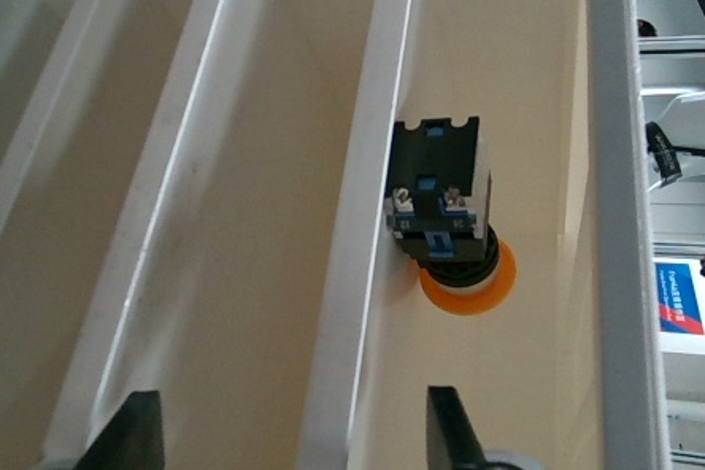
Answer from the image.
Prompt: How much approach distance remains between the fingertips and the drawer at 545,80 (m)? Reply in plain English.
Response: Projected onto the approach axis, the distance from the fingertips to the drawer at 545,80 comes to 0.093 m.

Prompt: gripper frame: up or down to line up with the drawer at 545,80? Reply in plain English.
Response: In the end effector's frame, pointing straight at the drawer at 545,80 requires the gripper to move up.

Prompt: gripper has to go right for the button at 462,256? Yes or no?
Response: Yes

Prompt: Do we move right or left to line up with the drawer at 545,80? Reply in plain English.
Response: To line up with the drawer at 545,80, the gripper must shift right.

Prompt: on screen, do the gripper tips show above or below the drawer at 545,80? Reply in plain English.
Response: In the shot, the gripper tips are below the drawer at 545,80.

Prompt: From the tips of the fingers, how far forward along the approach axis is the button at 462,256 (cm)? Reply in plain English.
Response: The approach depth from the fingertips to the button at 462,256 is about 3.3 cm.

